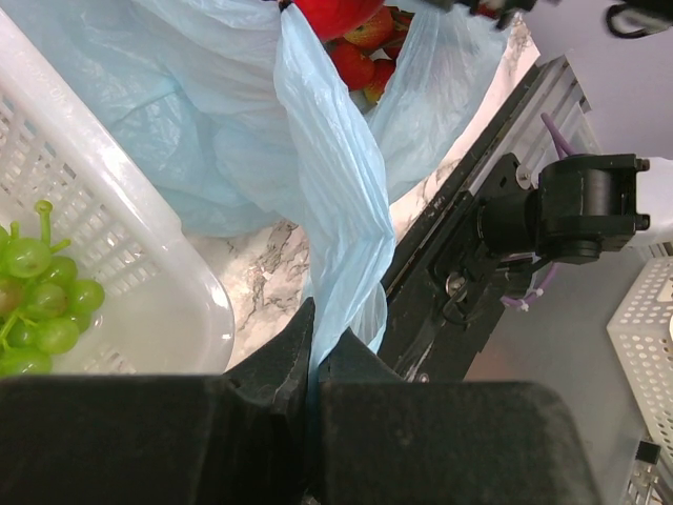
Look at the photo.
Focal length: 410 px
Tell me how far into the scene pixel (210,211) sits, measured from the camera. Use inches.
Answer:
10.5
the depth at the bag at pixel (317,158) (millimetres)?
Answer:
120
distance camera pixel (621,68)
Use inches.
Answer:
21.1
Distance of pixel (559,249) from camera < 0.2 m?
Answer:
No.
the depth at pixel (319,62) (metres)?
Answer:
0.114
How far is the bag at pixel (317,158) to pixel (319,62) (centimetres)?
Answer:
2.6
